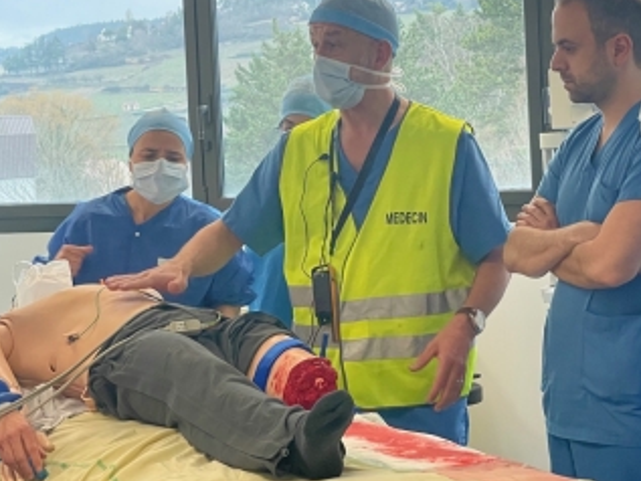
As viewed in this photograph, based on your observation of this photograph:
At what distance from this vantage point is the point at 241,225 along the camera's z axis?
2815 millimetres

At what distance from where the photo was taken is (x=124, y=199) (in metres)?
3.49

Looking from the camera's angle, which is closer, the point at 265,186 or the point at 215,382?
the point at 215,382

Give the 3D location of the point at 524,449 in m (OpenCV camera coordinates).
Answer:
(0.68, 0.69, 4.43)

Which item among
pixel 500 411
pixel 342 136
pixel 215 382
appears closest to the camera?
pixel 215 382

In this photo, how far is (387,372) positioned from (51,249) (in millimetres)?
1276

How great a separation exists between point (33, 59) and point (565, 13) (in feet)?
10.9

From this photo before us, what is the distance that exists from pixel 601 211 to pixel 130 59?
3.09 m

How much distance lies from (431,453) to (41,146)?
11.6ft

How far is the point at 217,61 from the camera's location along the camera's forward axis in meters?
4.94

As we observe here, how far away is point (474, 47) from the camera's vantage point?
452 centimetres

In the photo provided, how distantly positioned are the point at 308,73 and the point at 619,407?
8.75ft

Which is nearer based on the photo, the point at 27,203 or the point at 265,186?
the point at 265,186

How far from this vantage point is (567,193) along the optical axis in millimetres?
2486

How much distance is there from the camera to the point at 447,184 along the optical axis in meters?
2.57

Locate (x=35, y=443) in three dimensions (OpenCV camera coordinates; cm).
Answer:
(-49, 35, 229)

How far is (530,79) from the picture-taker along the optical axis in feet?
14.4

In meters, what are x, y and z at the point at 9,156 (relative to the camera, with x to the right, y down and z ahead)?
(-1.26, -0.34, 5.38)

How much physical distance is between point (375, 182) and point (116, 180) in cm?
272

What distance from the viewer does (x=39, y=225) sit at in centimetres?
523

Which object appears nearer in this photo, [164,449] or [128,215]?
[164,449]

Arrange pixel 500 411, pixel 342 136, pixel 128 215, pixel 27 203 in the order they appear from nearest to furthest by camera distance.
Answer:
pixel 342 136 < pixel 128 215 < pixel 500 411 < pixel 27 203

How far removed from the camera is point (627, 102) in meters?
2.39
